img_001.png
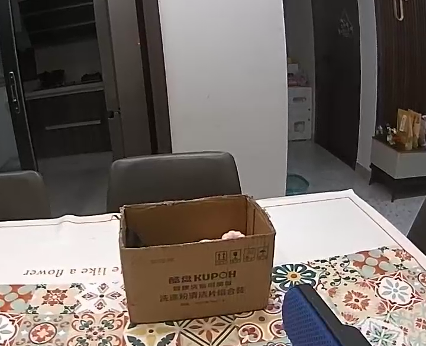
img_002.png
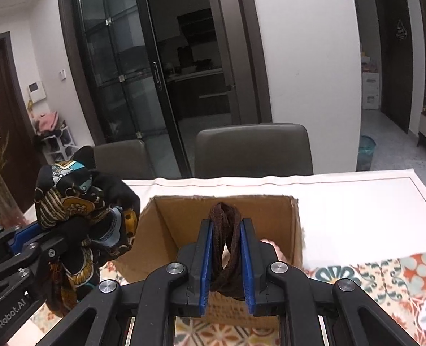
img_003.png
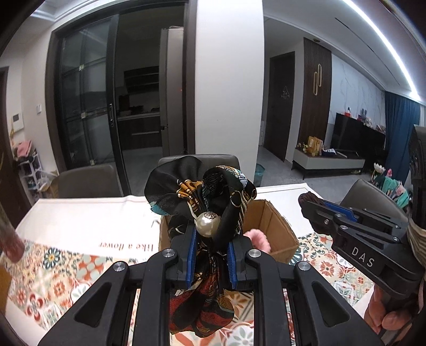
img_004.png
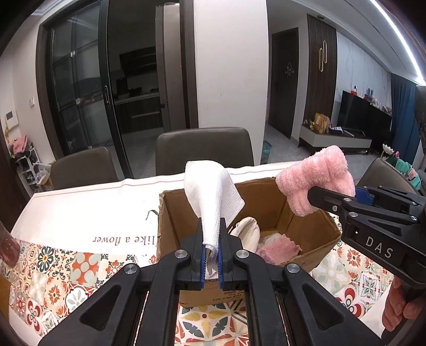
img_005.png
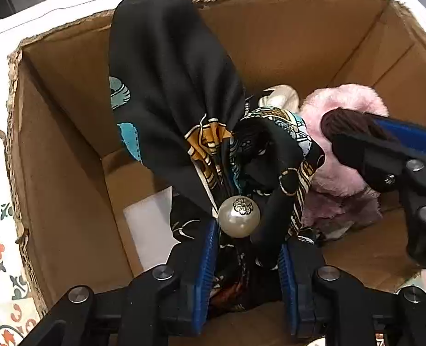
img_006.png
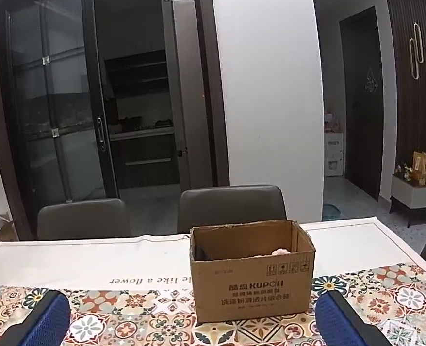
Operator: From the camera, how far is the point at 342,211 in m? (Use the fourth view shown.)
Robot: 0.09 m
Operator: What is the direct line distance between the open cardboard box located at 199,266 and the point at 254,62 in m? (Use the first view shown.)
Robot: 1.34 m
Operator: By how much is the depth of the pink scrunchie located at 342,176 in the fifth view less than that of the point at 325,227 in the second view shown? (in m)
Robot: 0.24 m
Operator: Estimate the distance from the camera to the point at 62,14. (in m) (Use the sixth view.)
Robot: 1.57 m
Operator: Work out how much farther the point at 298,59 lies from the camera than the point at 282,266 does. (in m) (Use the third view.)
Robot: 1.75 m
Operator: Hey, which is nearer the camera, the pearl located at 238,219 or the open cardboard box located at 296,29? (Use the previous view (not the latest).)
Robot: the pearl
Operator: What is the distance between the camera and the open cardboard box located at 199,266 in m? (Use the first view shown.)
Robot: 0.52 m
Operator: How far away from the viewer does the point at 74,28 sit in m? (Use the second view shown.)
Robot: 1.35 m
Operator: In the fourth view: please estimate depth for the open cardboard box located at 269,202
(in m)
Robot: 0.29 m
